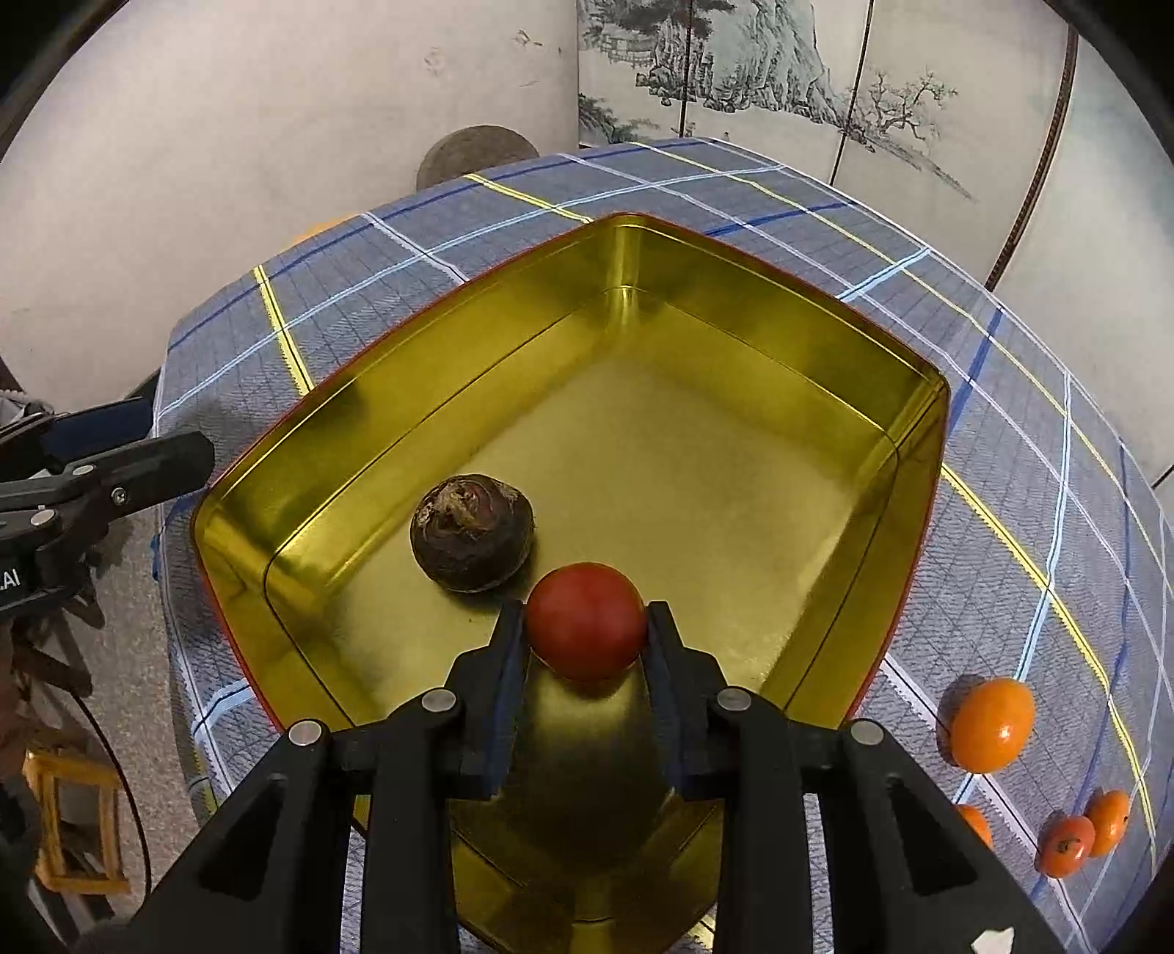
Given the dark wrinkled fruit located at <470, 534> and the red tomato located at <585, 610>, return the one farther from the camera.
the dark wrinkled fruit
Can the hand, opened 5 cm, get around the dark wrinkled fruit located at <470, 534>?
yes
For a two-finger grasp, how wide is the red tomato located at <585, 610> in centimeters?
2.9 cm
